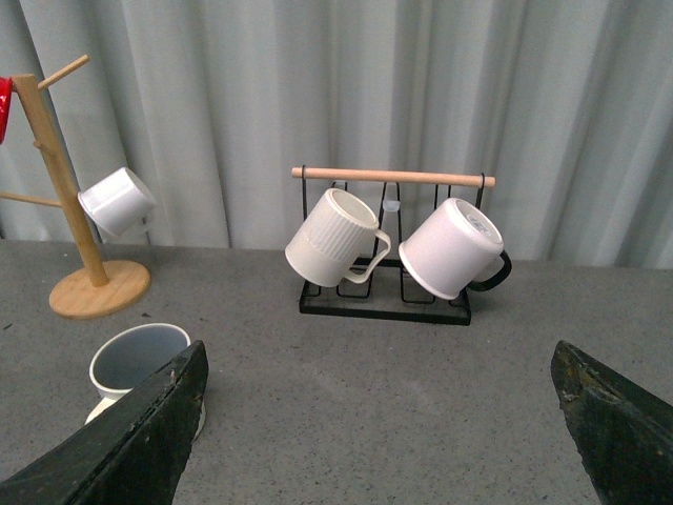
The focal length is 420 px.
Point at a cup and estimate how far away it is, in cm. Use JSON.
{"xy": [323, 251], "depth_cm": 48.7}
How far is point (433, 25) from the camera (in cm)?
54.8
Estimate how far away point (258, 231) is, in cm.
70.1
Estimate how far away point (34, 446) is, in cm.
39.2
